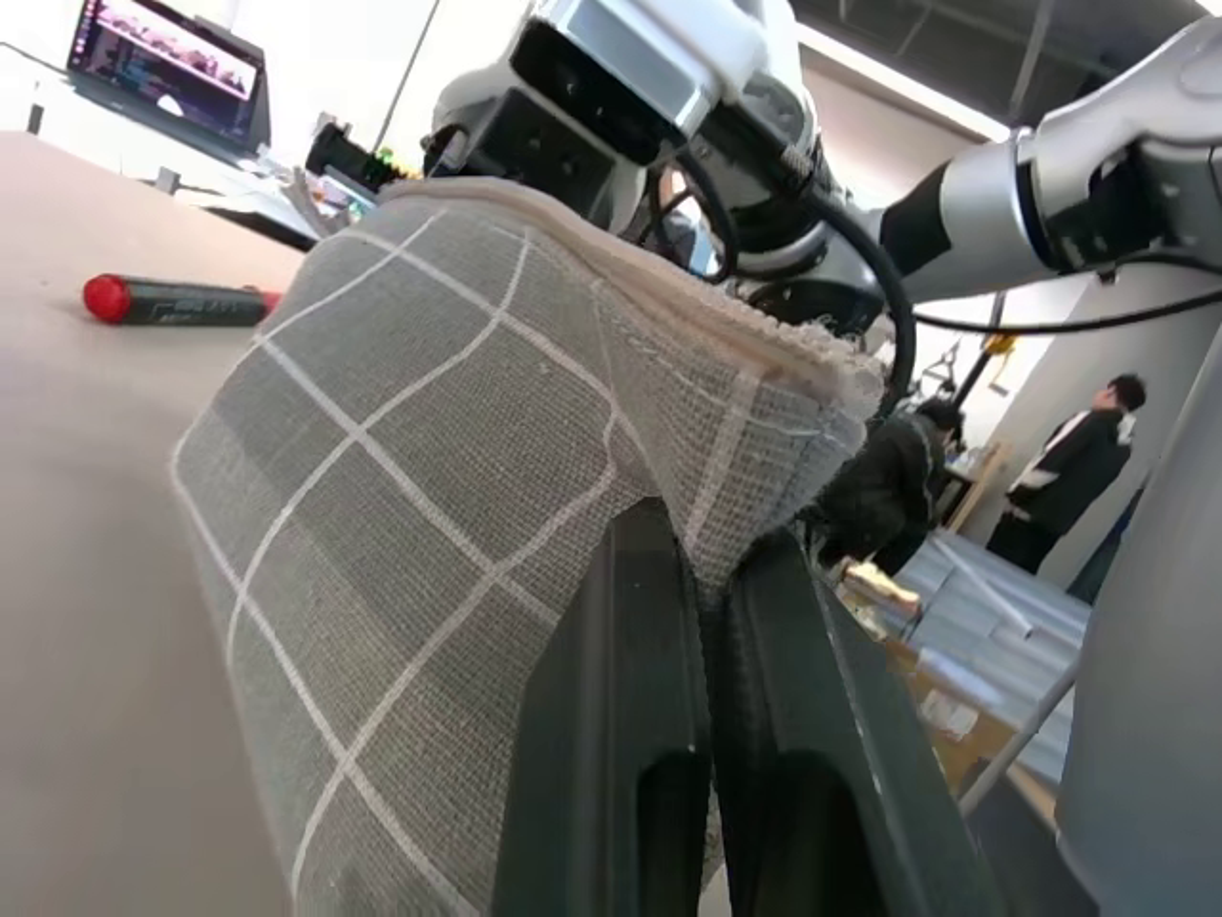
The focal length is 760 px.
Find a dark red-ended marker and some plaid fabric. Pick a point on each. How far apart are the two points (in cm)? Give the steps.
Dark red-ended marker: pixel (121, 300), depth ≈ 29.9 cm
Plaid fabric: pixel (478, 373), depth ≈ 12.9 cm
Gap in the image plane ≈ 18.2 cm
Depth gap = 29.9 - 12.9 = 17.0 cm
Total distance = √(gap in the image plane² + depth gap²) = √(18.2² + 17.0²) = 24.9 cm
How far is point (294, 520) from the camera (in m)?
0.133
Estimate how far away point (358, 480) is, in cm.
13.0
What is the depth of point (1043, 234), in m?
0.315
